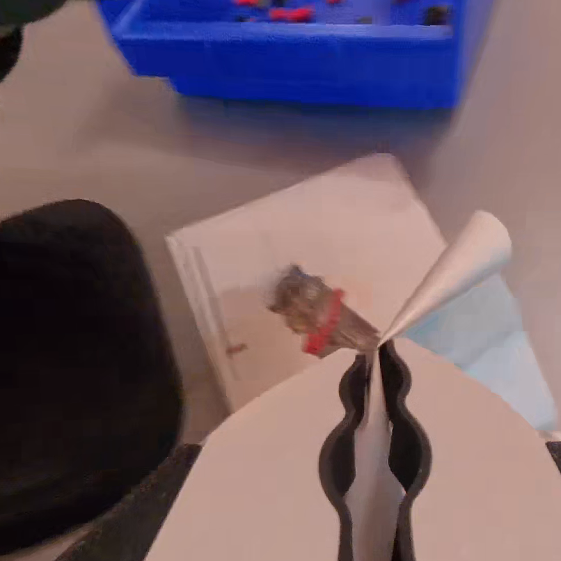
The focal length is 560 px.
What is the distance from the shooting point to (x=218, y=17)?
44.8 centimetres

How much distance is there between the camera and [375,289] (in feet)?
0.915

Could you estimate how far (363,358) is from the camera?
0.127 m

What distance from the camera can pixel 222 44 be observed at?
34.4 cm

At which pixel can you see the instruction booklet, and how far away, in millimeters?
(321, 232), 312 millimeters

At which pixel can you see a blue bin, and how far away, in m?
(313, 44), 0.318 m

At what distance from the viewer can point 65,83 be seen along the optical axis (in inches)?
17.98

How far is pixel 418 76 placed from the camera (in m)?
0.312

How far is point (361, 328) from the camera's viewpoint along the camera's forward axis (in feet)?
0.874

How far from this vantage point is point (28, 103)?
45.1 centimetres
